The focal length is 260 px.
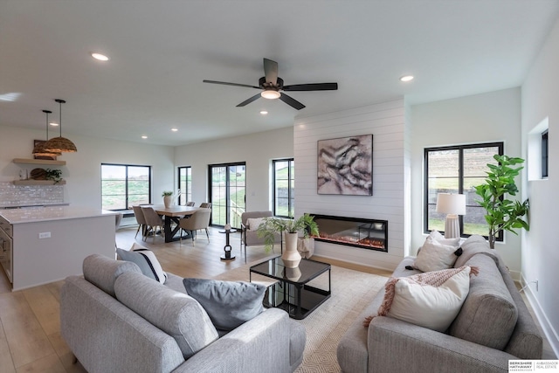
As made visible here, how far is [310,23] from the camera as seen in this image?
7.25 feet

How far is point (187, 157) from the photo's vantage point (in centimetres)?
898

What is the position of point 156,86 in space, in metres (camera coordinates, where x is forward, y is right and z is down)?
(3.65, -1.73, -1.41)

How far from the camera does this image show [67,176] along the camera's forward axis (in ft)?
22.7

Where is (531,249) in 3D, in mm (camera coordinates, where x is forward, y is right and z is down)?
(3156, 3081, 769)

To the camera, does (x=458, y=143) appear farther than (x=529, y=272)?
Yes

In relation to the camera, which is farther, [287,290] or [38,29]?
[287,290]

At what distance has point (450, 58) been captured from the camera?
2855 mm

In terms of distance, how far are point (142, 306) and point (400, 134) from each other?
4106mm

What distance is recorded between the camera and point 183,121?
5.68 m

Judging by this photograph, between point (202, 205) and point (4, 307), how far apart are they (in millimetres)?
4508

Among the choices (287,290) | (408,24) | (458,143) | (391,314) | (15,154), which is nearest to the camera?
(391,314)

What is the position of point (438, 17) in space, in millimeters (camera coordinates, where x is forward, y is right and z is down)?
(2145, 1324, -1400)

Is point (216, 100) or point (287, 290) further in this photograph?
point (216, 100)

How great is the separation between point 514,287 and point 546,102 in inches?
77.7

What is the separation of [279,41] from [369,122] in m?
2.50

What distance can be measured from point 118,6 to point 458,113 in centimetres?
463

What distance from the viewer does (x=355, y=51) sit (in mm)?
2699

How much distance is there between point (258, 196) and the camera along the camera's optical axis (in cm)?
699

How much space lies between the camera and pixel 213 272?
13.6 feet

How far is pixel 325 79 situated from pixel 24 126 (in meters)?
7.10

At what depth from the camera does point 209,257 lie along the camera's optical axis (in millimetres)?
4969

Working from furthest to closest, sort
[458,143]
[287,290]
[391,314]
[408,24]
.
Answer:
[458,143]
[287,290]
[408,24]
[391,314]
